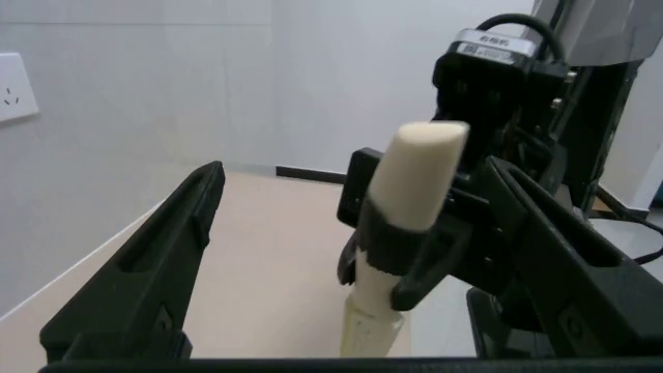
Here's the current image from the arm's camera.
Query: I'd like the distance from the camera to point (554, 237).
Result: 8.4 cm
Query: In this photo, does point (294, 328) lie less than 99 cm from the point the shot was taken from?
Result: yep
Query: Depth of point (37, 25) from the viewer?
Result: 44.4 cm
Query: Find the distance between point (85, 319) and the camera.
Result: 6.4 cm
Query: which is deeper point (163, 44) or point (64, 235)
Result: point (163, 44)
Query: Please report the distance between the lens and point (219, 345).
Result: 42.6 cm
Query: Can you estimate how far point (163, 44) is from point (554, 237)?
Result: 79.4 cm
